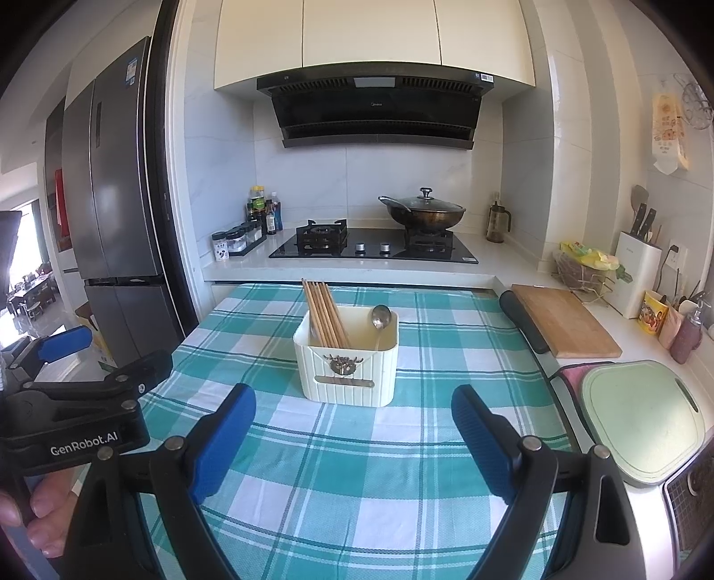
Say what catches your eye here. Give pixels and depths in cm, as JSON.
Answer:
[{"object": "chopsticks", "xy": [325, 319], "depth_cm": 49.5}, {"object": "cream holder", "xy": [347, 364], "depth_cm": 40.3}, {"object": "checked tablecloth", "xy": [357, 468], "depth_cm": 34.6}]

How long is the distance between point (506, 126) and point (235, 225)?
1.38 metres

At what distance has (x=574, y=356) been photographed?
40.9 cm

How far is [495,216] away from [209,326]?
1244mm

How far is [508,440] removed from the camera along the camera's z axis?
67mm

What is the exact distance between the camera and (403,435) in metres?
0.40

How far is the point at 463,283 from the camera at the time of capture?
81.7cm

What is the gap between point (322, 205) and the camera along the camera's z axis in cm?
132.2

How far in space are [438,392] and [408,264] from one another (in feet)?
1.64

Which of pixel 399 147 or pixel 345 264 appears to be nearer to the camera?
pixel 345 264

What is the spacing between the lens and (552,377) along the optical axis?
414 millimetres

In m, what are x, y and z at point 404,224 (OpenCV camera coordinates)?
(0.200, -0.321, 1.000)

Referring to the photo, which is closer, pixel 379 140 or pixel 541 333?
pixel 541 333

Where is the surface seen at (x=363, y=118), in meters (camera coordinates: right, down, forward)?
(0.047, -0.816, 0.967)

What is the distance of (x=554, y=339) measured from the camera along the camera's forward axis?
0.45 m

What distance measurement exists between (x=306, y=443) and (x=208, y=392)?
233mm

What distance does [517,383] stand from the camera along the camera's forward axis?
1.529 feet

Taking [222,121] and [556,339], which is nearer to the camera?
[556,339]
